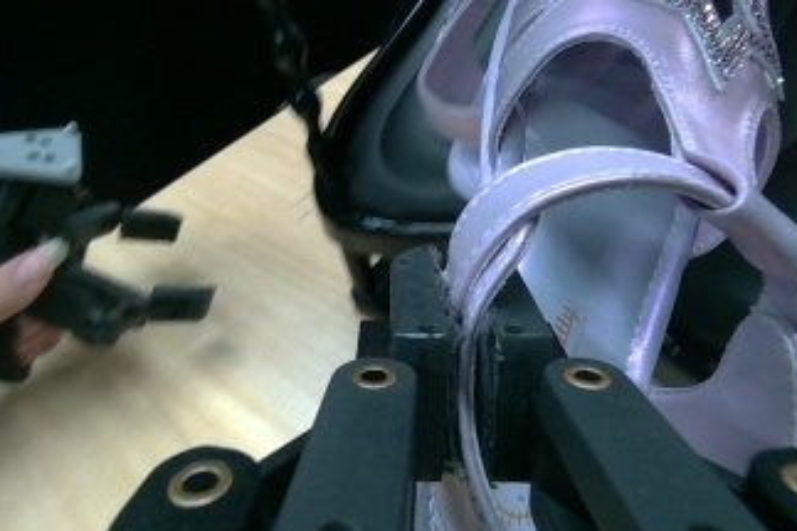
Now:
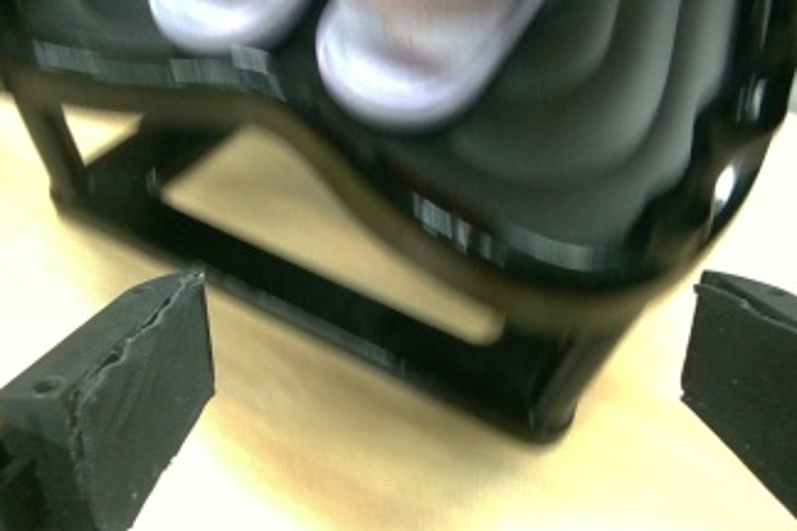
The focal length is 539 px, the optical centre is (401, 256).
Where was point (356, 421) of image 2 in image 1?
hidden
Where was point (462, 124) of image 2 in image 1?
[706, 266]
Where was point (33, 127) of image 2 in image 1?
[349, 261]
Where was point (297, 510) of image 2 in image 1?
out of view
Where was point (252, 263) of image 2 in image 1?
hidden
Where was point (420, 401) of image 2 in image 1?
hidden
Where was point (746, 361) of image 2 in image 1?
on the gripper
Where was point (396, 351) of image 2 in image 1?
hidden
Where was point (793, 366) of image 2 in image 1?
on the gripper
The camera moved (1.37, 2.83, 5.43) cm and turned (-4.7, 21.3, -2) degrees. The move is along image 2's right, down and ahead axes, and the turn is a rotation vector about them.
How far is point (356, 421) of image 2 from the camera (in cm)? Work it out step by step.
In image 1: hidden, so can't triangulate
Depth ≈ 21.2 cm
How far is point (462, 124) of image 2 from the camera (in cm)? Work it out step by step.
In image 1: (706, 266)
Lens distortion: small
Corrected for the turn = (706, 266) rotated by (4.7, -21.3, 2) degrees = (479, 229)
Disparity in y = 229 − 124 = 105 px
Pixels from centre = 229 − 256 = -27 px
Depth = (focal length × move down − pixels from centre × move ahead) / disparity = (539 × 2.83 − (-27) × 5.43) / 105 = (1525.37 − (-146.61)) / 105 = 1671.98 / 105 = 15.9 cm
